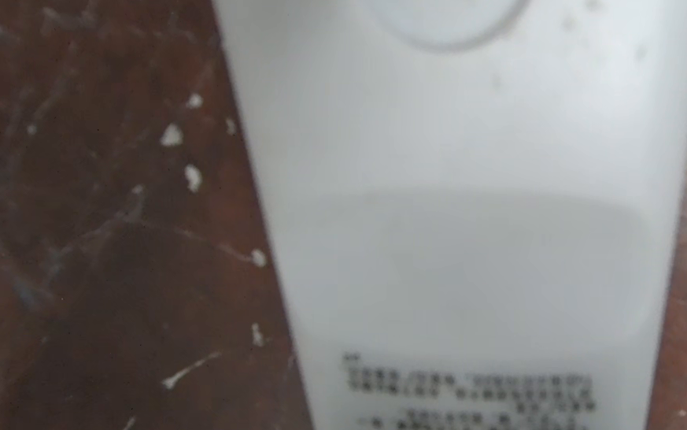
(1) So how far away from us is pixel (190,231) in this picture?
[A] 4.9 inches
[B] 1.8 inches
[C] 2.5 inches
[D] 3.5 inches
Solution: D
(2) Range to pixel (182,391)?
[A] 8.8 inches
[B] 4.2 inches
[C] 1.0 inches
[D] 2.0 inches
Solution: B
(3) Estimate the true distance between pixel (31,356) and pixel (190,47).
[A] 2.5 inches
[B] 1.3 inches
Solution: A
(4) Is it the case that pixel (195,340) is closer to the camera than pixel (607,422)?
[A] No
[B] Yes
Solution: A
(5) Going by depth from the camera, is pixel (31,356) the nearer one relative to pixel (9,121)?
[A] No
[B] Yes
Solution: A
(6) I want to know how far pixel (190,47) is from the camera.
[A] 25.1 inches
[B] 3.0 inches
[C] 12.4 inches
[D] 6.1 inches
Solution: B
(7) For the log: distance between pixel (9,121) and pixel (607,422)?
[A] 3.6 inches
[B] 5.2 inches
[C] 7.6 inches
[D] 2.4 inches
Solution: A
(8) what is distance between pixel (195,340) and pixel (190,231)
(Unit: inches)
Solution: 0.8 inches.
